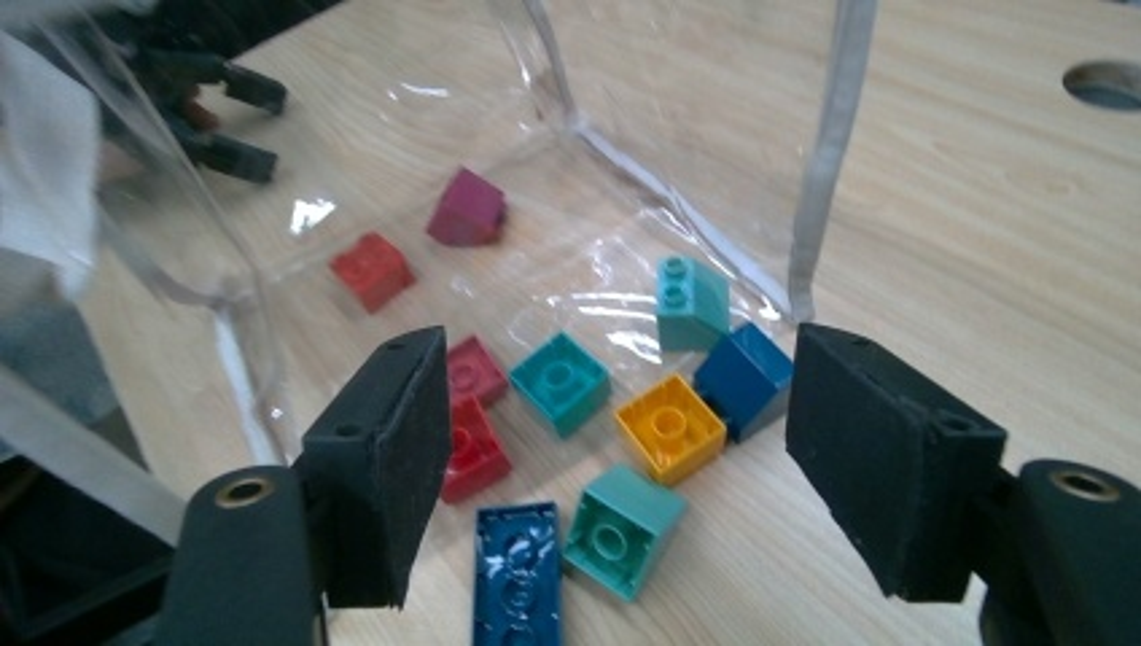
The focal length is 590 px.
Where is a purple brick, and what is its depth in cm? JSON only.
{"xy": [466, 208], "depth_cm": 31.4}
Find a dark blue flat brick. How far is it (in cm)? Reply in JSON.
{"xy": [518, 571], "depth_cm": 21.7}
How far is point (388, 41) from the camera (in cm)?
48.6
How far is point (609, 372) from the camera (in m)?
0.27
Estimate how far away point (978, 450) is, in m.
0.07
